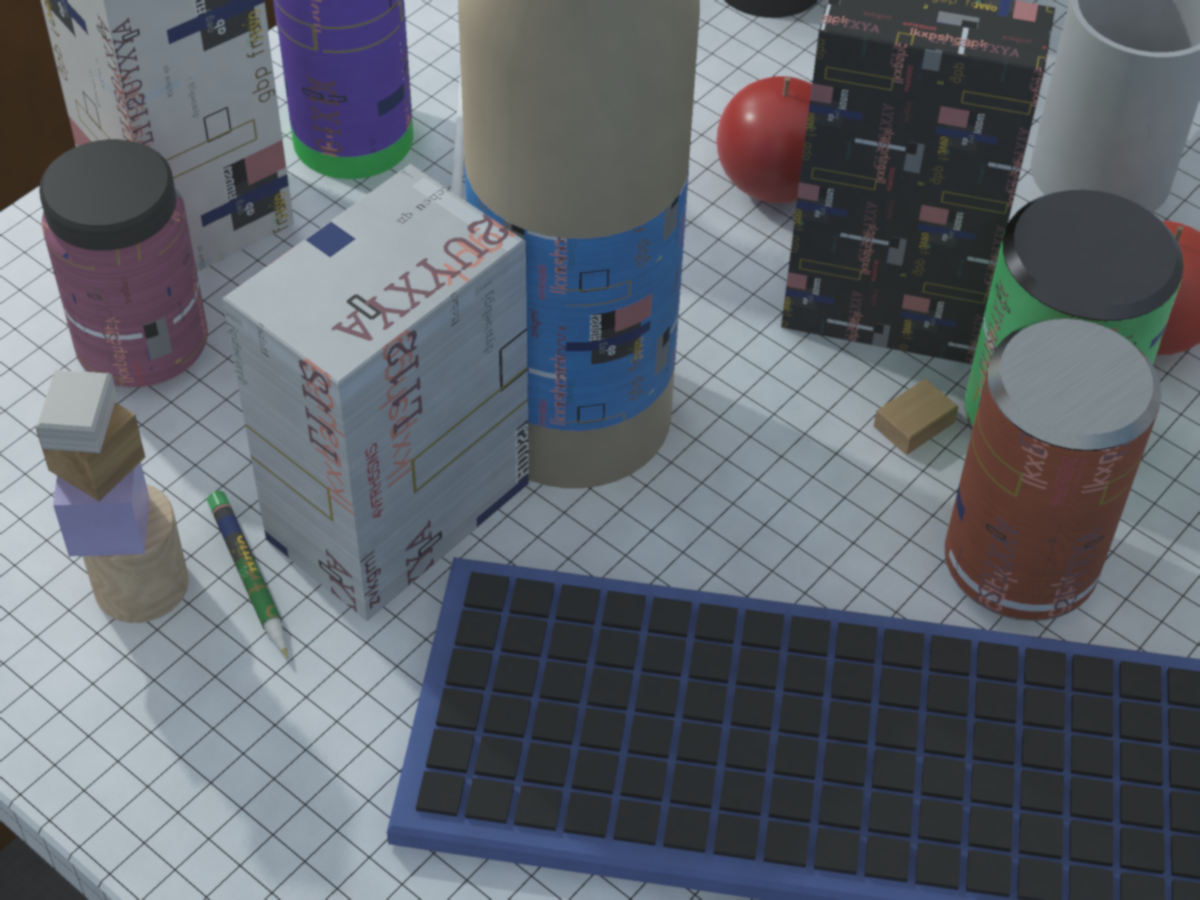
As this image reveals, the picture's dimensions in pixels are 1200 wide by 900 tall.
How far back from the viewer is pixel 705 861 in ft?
2.579

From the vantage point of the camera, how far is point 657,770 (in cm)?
80.7

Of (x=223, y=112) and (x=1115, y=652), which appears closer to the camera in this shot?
(x=1115, y=652)

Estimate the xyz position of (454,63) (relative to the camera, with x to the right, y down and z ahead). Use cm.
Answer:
(-7.5, -20.0, 108.5)

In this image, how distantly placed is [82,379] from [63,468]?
0.038 m

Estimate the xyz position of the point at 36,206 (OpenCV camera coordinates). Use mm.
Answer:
(-273, -118, 1015)

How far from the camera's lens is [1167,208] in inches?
40.49

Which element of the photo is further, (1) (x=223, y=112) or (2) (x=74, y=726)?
(1) (x=223, y=112)

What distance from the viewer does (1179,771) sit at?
81.1 cm

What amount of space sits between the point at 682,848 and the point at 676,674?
0.077 meters

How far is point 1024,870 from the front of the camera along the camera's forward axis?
78.3 centimetres

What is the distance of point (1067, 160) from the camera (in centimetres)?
100.5

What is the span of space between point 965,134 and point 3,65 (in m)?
0.631

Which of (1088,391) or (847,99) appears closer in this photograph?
(1088,391)

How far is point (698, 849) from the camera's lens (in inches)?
30.98

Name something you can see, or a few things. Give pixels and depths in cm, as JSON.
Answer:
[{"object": "pen", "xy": [247, 568], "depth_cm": 87.3}, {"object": "jar", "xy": [123, 262], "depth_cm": 87.6}]

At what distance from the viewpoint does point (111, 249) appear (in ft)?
2.860

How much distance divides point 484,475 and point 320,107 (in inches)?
8.94
